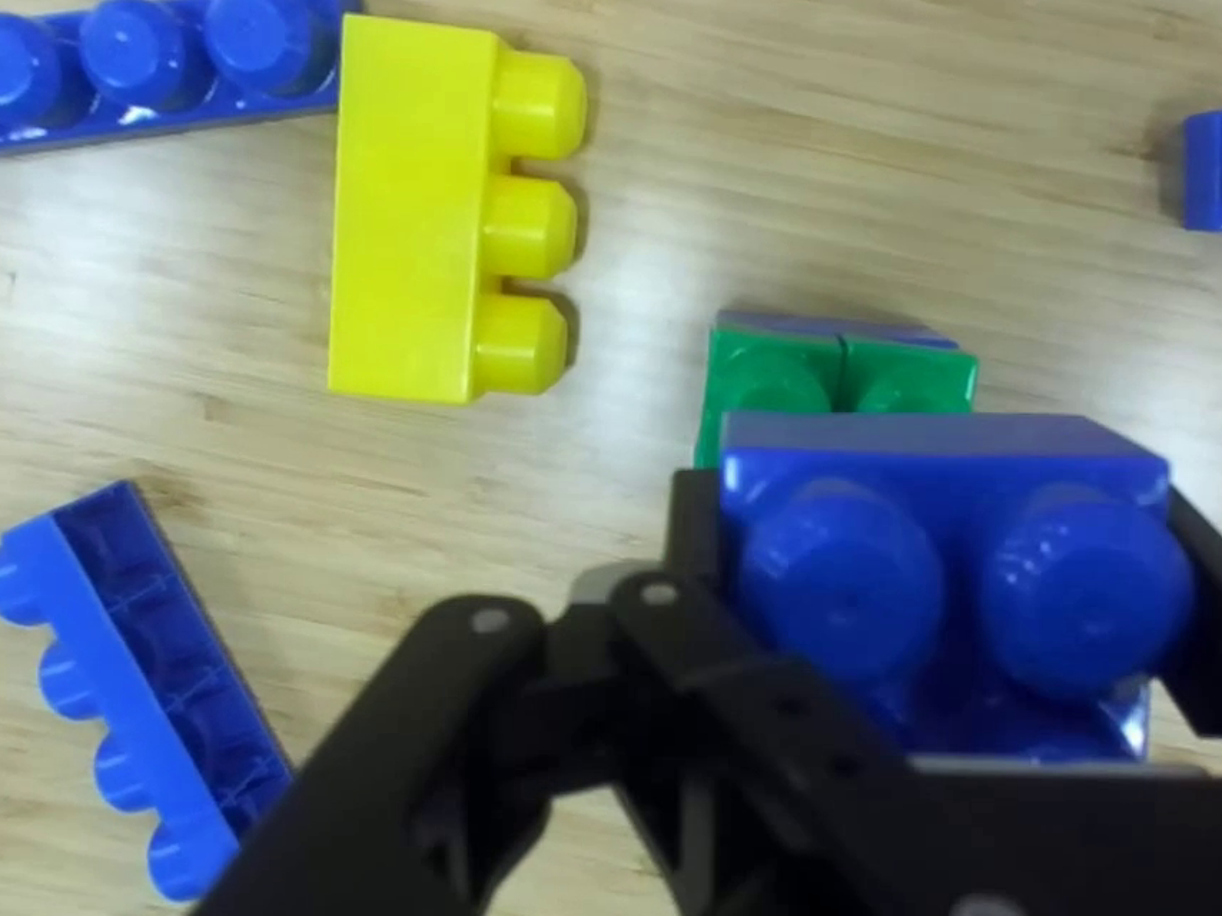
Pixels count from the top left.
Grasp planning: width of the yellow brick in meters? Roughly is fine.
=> 0.06 metres
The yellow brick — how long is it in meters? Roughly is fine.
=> 0.10 metres
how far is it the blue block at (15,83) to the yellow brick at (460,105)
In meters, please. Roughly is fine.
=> 0.11 metres
